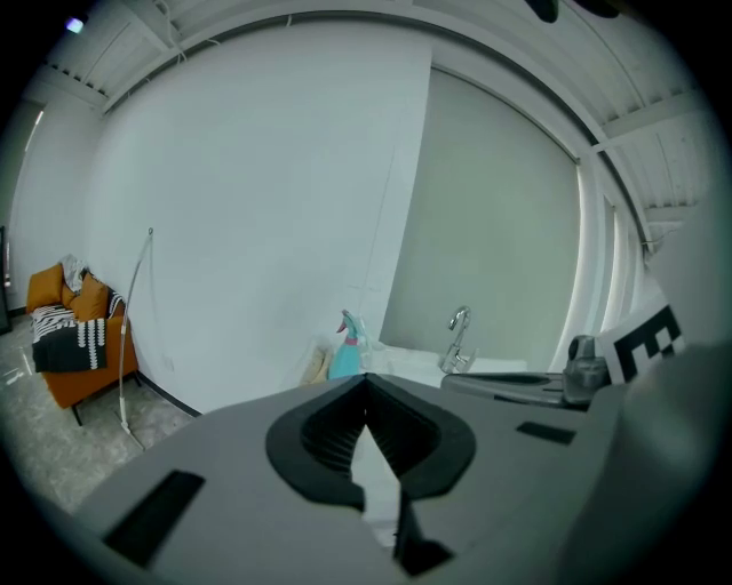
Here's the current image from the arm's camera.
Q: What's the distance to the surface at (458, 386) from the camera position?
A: Close to 12.6 centimeters.
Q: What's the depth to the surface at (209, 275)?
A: Around 54.8 centimeters.
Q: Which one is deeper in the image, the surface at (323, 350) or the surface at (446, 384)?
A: The surface at (323, 350), by depth.
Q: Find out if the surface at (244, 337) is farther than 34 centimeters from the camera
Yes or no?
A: Yes.
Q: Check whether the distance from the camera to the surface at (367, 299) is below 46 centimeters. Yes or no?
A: No.
